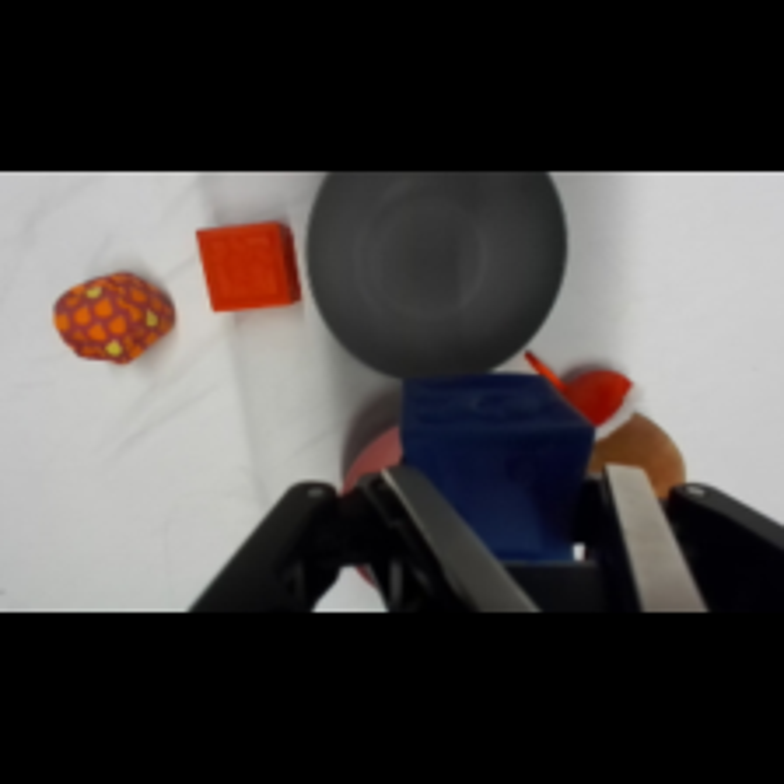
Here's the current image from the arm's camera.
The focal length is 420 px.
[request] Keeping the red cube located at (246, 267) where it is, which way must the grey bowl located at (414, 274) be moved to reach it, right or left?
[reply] left
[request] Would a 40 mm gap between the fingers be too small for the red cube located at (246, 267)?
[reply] yes
